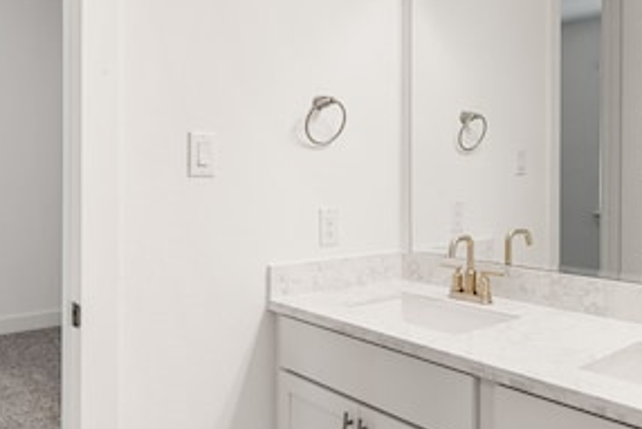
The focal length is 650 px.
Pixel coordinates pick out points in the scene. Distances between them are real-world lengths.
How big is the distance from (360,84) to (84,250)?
0.98m

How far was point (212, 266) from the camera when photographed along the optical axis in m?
1.76

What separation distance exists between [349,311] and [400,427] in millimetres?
353

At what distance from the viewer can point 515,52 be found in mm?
1923

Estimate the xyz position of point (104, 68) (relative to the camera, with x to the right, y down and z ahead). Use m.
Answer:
(-0.50, -0.34, 1.53)

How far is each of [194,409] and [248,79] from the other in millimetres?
893

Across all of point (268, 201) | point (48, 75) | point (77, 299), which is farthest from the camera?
point (48, 75)

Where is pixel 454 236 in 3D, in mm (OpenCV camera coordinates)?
(434, 68, 2065)

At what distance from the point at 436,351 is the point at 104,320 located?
777mm

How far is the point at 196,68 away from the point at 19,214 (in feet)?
12.2

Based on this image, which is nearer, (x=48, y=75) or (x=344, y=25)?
(x=344, y=25)

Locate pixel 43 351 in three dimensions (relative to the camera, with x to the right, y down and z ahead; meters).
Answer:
(-1.79, 0.88, 4.42)

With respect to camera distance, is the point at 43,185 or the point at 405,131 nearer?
the point at 405,131

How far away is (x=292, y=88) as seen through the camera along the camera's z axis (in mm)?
1887

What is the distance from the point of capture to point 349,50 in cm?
201

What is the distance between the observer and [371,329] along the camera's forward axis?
59.8 inches

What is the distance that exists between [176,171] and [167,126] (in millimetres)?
116

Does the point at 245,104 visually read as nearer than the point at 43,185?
Yes

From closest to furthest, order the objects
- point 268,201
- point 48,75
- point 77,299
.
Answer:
point 77,299 < point 268,201 < point 48,75

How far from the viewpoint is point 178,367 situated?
171 centimetres

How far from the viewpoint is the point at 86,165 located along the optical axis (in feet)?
4.96

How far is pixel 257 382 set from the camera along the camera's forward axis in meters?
1.88

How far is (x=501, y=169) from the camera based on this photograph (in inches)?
77.2
